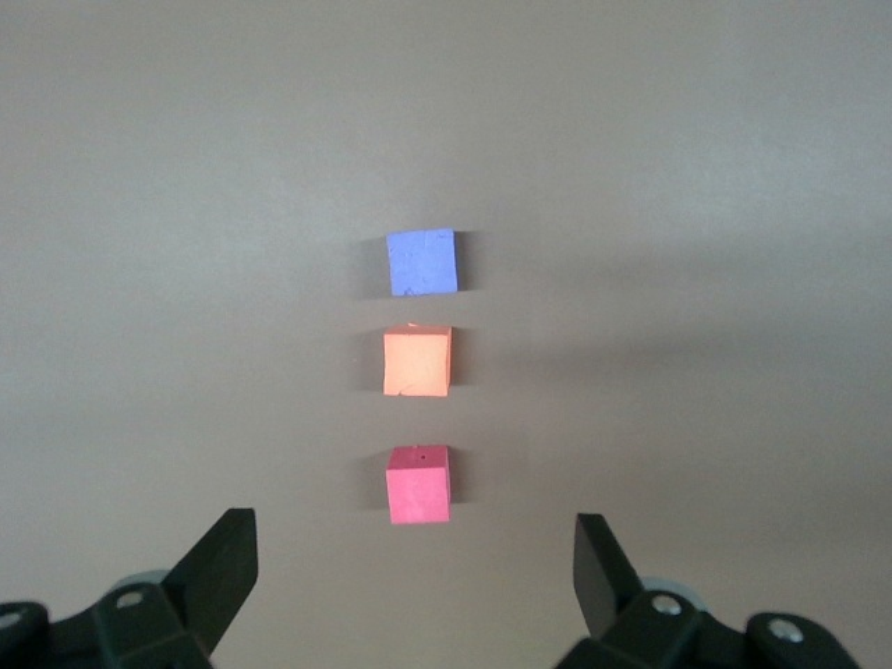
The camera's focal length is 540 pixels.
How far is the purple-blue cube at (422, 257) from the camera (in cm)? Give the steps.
Real size ≈ 5.9 cm
Opposite edges: (420, 230), (425, 294)
Size in pixels = √((425 − 420)² + (294 − 230)²) = 64 px
Depth = focal length × real size ÷ size in pixels = 540 × 5.9 ÷ 64 = 49.8 cm
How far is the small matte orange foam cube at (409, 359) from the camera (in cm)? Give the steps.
Real size ≈ 6.2 cm
Opposite edges: (384, 359), (448, 361)
Size in pixels = √((448 − 384)² + (361 − 359)²) = 64 px
Depth = focal length × real size ÷ size in pixels = 540 × 6.2 ÷ 64 = 52.3 cm
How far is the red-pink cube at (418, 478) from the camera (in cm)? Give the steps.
Real size ≈ 7.9 cm
Opposite edges: (418, 446), (418, 523)
Size in pixels = 523 − 446 = 77 px
Depth = focal length × real size ÷ size in pixels = 540 × 7.9 ÷ 77 = 55.4 cm
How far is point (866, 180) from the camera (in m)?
0.537
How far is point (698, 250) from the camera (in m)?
0.552
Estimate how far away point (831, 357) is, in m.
0.568
